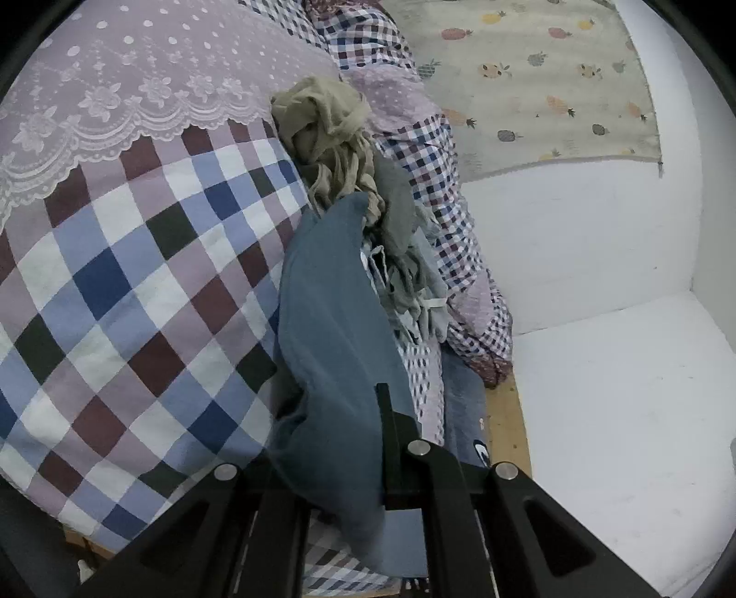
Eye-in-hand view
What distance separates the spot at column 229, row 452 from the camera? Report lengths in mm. Estimated at 149 mm.
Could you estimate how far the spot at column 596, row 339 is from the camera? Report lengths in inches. That's 55.5 in.
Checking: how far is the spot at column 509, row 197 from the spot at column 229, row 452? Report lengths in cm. Approximately 153.7 cm.
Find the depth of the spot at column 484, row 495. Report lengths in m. Somewhere near 0.064 m.
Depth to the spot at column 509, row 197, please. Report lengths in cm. Around 122.3 cm.
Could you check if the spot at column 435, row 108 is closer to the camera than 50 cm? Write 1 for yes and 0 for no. 0
